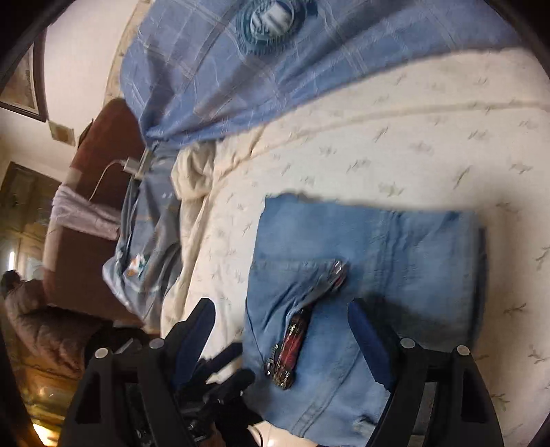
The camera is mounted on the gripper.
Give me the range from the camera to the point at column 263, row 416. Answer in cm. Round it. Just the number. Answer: 15
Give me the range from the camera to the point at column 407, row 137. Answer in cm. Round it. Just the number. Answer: 17
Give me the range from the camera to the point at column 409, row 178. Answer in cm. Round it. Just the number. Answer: 16
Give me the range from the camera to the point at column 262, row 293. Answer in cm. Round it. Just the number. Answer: 19
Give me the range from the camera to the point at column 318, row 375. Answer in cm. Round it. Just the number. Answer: 13
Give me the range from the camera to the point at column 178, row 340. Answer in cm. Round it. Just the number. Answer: 7
